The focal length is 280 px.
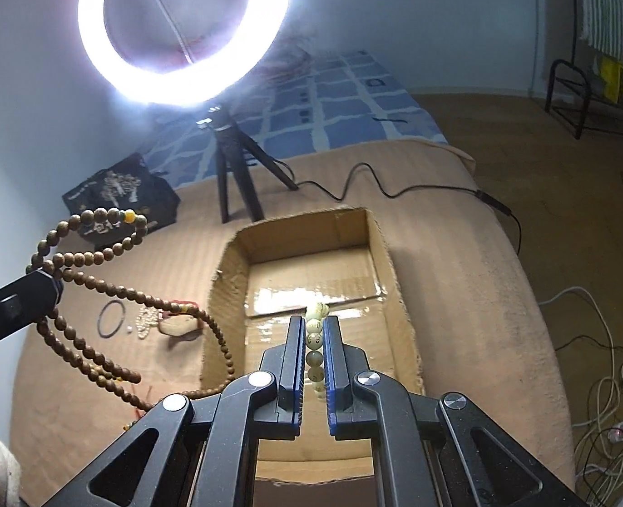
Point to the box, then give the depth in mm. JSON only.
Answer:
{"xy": [315, 277], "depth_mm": 327}

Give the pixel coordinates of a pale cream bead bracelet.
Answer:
(315, 341)

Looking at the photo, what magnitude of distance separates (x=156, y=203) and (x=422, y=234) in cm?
43.4

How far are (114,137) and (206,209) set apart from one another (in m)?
0.722

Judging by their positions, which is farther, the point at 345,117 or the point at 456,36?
the point at 456,36

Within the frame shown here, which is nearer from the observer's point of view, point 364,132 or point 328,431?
point 328,431

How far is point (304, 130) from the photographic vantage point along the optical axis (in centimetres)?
61.4

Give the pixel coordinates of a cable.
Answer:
[390,196]

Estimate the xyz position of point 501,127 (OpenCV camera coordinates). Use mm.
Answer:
(932, -614, 1033)

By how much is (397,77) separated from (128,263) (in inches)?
61.57

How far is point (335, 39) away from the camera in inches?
45.19

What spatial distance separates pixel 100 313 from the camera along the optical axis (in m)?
0.378

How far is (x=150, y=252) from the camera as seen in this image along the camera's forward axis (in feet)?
1.452

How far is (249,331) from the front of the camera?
301mm

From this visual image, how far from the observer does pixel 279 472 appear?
0.173 meters

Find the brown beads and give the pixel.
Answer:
(90, 259)

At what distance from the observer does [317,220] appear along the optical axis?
31.9 centimetres

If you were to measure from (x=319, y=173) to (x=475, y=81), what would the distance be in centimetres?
153.7

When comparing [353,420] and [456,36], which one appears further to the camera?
[456,36]

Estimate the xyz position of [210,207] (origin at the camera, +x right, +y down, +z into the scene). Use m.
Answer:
(-0.183, -0.083, 0.477)

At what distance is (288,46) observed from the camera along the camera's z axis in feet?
2.604
